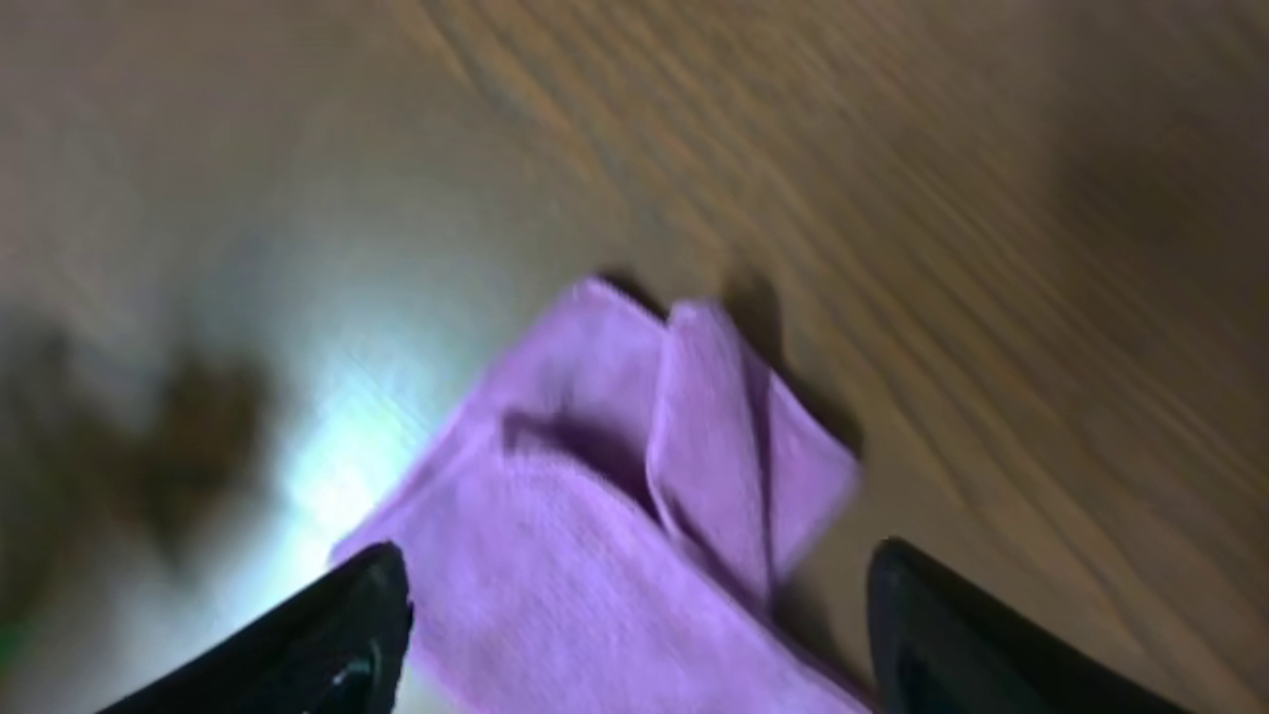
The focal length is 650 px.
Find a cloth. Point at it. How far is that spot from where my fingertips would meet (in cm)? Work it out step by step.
Where the fingertips would meet: at (627, 590), depth ≈ 9.5 cm
Cloth: at (623, 492), depth ≈ 26.2 cm
Ahead = object depth - fingertip depth = 26.2 - 9.5 = 16.7 cm
Right of the fingertips ≈ -0.2 cm
Down from the fingertips ≈ 2.2 cm
Straight-line distance = √(ahead² + right² + down²) = √(16.7² + (-0.2)² + 2.2²) = 16.8 cm
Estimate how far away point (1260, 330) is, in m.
0.251
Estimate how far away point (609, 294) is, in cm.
25.8
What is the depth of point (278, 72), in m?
0.261
